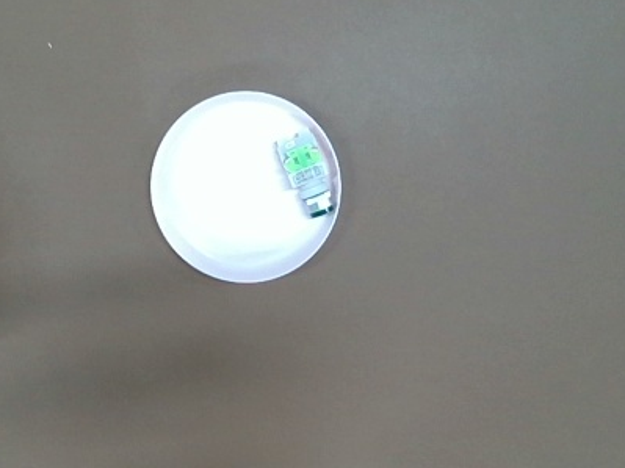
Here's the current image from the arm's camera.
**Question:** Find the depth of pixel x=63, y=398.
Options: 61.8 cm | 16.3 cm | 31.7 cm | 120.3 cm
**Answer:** 61.8 cm

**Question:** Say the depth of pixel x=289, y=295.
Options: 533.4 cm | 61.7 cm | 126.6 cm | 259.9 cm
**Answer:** 61.7 cm

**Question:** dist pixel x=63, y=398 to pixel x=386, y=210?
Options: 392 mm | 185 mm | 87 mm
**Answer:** 392 mm

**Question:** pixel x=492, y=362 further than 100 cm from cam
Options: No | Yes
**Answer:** No

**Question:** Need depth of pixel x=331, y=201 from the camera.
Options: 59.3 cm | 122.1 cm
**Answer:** 59.3 cm

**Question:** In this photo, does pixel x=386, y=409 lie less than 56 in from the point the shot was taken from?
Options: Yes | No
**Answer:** Yes

